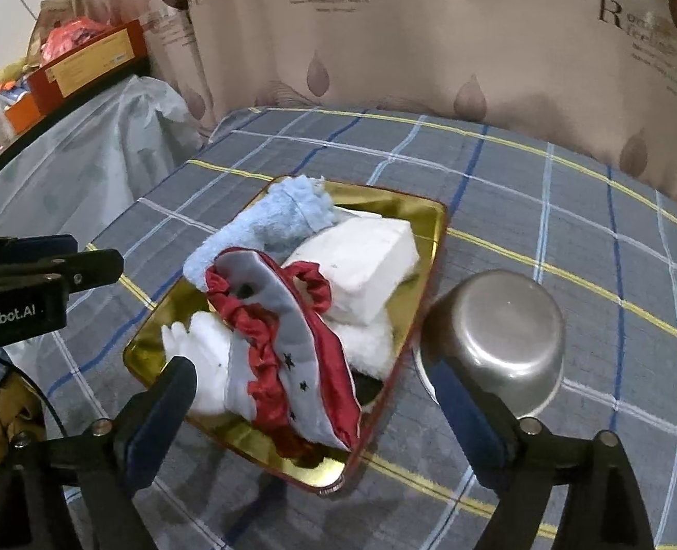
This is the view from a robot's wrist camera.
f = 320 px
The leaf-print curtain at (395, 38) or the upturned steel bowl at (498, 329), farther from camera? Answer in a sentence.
The leaf-print curtain sits farther back.
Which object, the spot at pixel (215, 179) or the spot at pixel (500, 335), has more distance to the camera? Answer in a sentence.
The spot at pixel (215, 179) is farther.
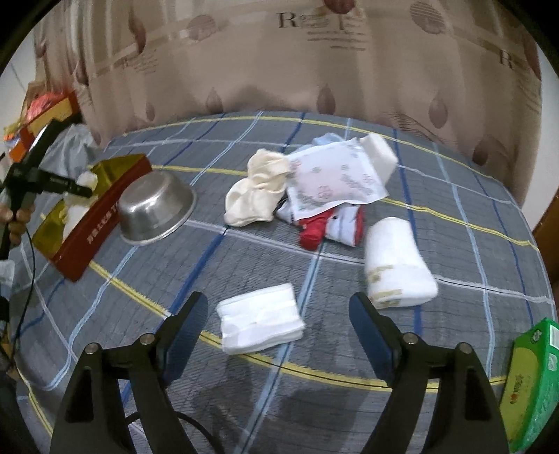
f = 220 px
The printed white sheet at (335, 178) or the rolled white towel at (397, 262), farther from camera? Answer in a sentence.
The printed white sheet sits farther back.
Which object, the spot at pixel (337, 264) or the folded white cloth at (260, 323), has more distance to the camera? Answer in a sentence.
The spot at pixel (337, 264) is farther.
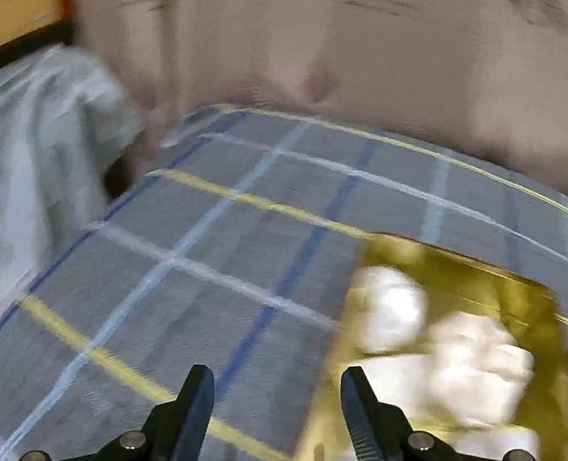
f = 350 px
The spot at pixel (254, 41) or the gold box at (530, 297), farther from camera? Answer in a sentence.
The spot at pixel (254, 41) sits farther back.
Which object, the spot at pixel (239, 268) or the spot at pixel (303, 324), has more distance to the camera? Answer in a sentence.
The spot at pixel (239, 268) is farther.
